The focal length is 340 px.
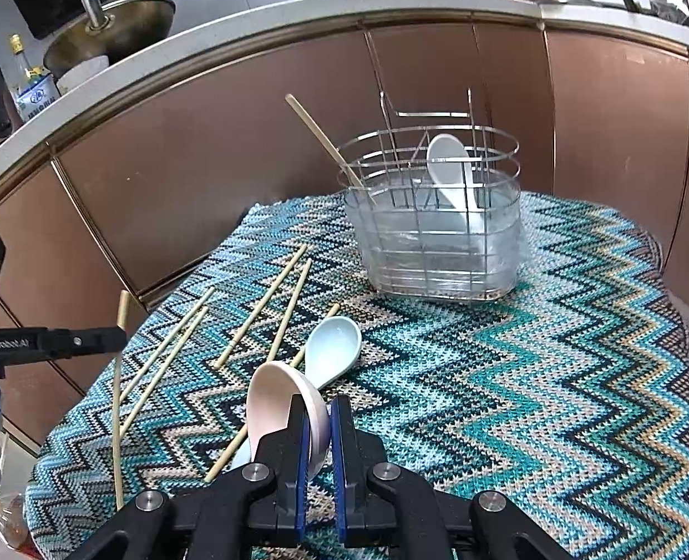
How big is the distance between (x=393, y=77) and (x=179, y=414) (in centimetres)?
64.9

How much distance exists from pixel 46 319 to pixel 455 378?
67.9 centimetres

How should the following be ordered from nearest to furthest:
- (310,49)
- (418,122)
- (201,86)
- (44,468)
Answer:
(44,468), (201,86), (310,49), (418,122)

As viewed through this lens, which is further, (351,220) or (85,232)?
(85,232)

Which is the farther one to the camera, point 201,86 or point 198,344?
point 201,86

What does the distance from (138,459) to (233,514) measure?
10.04 inches

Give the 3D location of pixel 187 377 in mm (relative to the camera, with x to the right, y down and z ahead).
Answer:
(-152, 92, 297)

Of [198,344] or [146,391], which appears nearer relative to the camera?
[146,391]

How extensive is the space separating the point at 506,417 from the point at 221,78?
22.38 inches

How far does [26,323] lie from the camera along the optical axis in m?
0.437

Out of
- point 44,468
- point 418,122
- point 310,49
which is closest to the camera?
point 44,468

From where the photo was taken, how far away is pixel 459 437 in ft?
0.639

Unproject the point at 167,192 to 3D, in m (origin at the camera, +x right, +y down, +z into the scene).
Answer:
(-0.287, -0.151, 0.497)

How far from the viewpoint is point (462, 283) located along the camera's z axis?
0.894ft

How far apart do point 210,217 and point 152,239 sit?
0.360 ft

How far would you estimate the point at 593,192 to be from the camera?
0.804 m

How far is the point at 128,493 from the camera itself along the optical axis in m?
0.200

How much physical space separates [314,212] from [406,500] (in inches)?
18.48

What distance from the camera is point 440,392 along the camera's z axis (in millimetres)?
226

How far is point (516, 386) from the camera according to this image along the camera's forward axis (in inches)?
8.34

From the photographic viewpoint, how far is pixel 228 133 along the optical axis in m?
0.501

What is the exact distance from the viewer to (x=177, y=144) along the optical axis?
0.470 m

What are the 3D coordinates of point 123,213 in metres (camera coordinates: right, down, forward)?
(-0.361, -0.119, 0.474)
